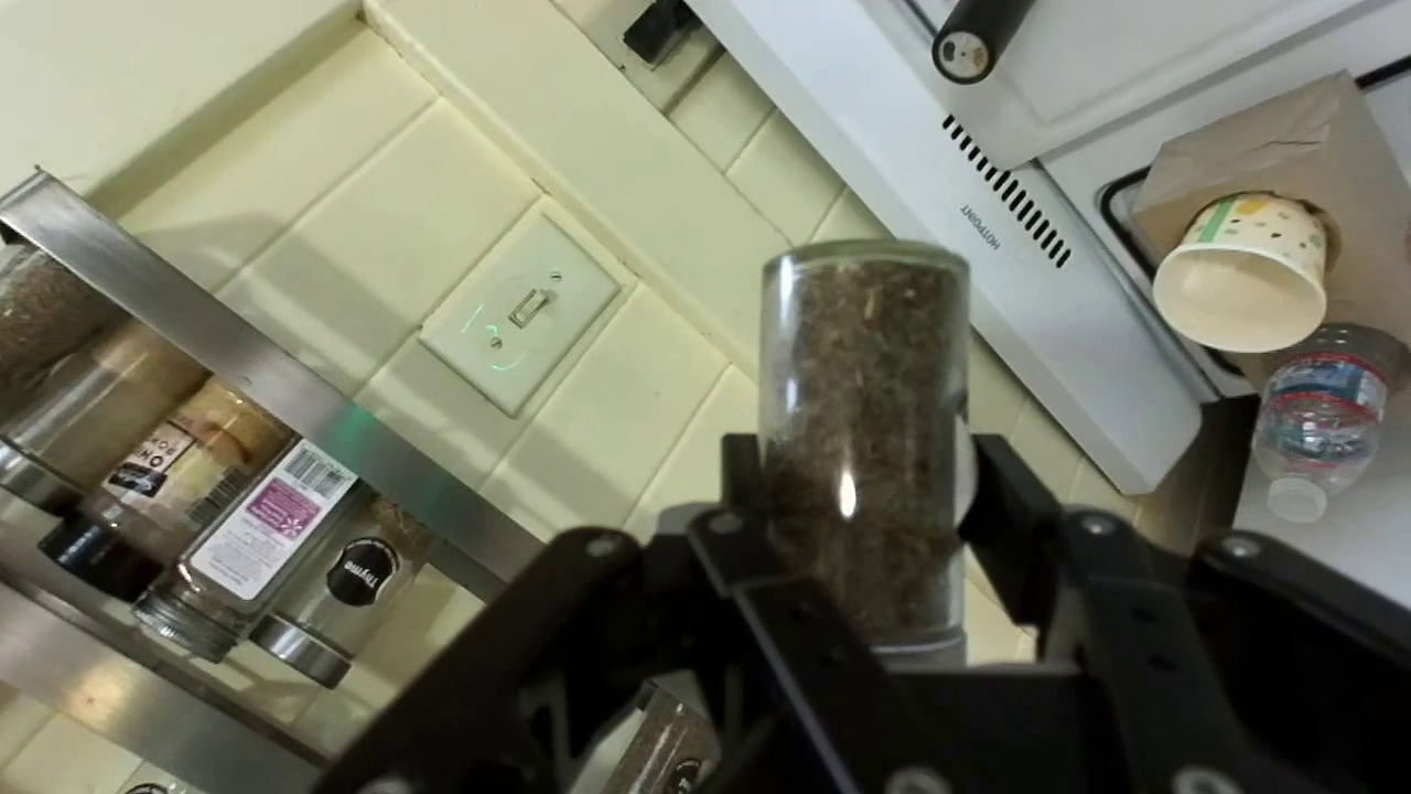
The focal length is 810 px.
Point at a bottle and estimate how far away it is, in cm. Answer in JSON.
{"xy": [865, 409], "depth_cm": 14.6}
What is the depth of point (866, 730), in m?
0.08
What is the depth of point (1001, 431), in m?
0.69
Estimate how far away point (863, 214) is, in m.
0.66
